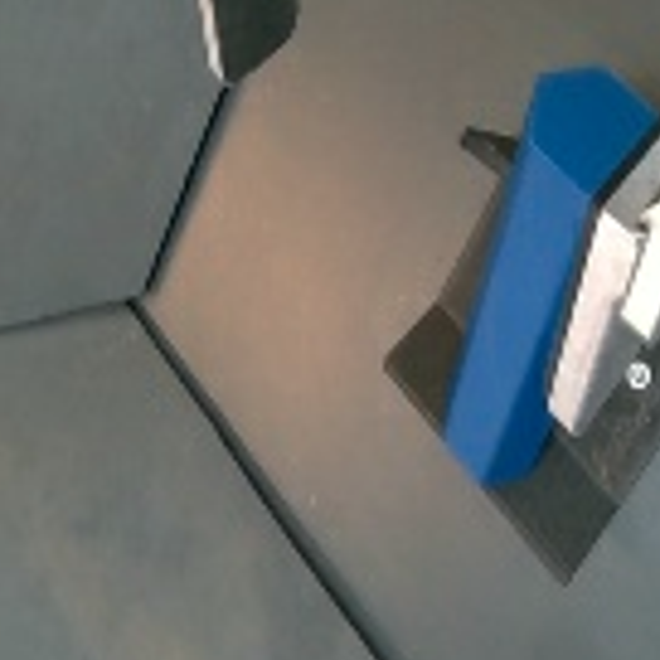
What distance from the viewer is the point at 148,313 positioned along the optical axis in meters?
0.526

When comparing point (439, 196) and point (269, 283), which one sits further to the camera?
point (269, 283)

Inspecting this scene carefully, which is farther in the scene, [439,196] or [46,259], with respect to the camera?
[46,259]

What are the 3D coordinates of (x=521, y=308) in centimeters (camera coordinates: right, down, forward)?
(7.1, -0.6, 27.9)

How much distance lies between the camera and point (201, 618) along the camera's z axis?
1.472 ft

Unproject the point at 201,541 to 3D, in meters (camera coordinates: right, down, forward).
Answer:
(-0.078, 0.097, 0.466)

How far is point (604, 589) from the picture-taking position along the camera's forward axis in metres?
0.369

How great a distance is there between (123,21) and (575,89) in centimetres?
28.9

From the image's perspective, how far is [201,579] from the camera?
0.457 metres

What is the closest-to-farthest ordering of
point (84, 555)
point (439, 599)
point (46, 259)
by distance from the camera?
point (439, 599)
point (84, 555)
point (46, 259)

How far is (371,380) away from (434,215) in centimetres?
8.1

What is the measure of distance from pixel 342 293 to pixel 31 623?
0.235m

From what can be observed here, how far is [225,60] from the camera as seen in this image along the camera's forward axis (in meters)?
0.162

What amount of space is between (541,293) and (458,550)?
0.577ft

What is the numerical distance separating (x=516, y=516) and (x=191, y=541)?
208 millimetres

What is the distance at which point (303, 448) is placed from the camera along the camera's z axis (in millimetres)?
463

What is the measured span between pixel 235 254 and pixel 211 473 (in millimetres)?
104

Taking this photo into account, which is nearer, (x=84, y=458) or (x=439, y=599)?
(x=439, y=599)

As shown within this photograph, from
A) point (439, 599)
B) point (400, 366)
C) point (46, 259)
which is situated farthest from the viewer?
point (46, 259)

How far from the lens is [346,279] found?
0.436 meters

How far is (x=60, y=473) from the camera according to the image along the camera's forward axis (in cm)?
48.6

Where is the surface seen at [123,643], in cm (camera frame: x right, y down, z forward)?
(-12.0, 13.7, 44.6)

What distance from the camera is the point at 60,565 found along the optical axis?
0.464m
